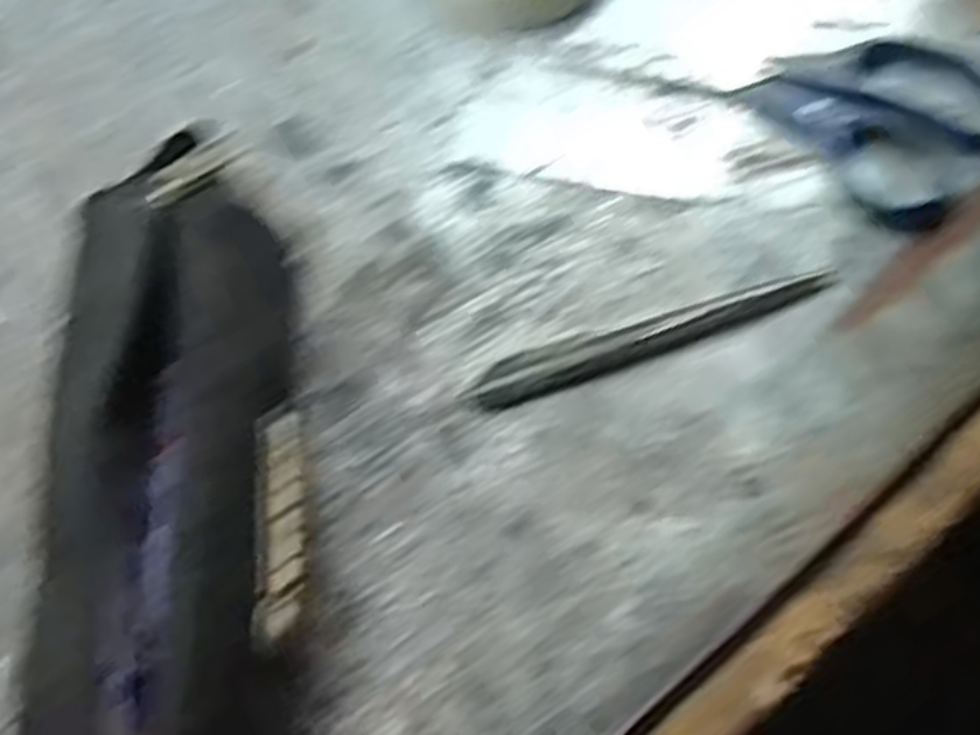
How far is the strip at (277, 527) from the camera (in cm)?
31.9
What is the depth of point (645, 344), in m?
0.368
